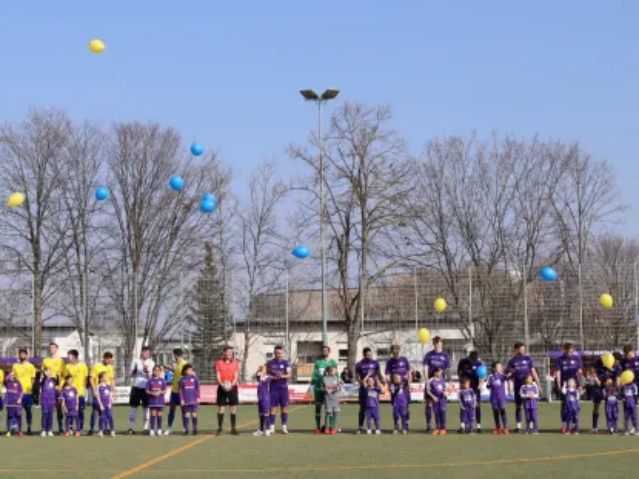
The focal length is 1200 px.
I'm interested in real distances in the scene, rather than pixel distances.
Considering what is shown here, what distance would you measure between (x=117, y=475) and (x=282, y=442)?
6143 mm

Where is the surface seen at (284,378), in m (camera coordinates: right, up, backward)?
(-0.73, -2.86, -24.66)

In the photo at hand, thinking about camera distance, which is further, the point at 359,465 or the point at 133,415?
the point at 133,415

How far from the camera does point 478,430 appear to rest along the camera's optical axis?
80.0 feet

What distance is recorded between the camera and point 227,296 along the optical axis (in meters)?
42.2

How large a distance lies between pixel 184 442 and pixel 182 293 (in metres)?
22.6

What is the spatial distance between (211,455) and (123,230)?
34903 mm

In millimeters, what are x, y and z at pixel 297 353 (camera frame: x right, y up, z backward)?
(-811, -4279, -44974)

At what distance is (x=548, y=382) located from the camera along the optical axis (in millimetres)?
38432

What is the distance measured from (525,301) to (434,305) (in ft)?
9.95

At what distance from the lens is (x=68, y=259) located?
49916 millimetres

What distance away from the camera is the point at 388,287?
46.0m

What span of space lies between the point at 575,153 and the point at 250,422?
1266 inches

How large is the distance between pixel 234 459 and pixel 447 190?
38.2 meters

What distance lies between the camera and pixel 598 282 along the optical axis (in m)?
40.3

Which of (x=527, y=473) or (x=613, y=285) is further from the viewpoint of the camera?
(x=613, y=285)

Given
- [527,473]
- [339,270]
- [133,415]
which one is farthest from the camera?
[339,270]

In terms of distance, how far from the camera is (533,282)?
139 ft

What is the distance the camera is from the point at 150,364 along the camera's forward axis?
26.1 m

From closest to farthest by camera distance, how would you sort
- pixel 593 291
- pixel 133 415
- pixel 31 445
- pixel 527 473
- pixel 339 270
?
1. pixel 527 473
2. pixel 31 445
3. pixel 133 415
4. pixel 593 291
5. pixel 339 270

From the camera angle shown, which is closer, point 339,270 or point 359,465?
point 359,465

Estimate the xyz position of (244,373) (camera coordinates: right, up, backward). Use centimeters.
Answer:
(-269, -478, -4261)

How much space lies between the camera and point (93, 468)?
1652 cm
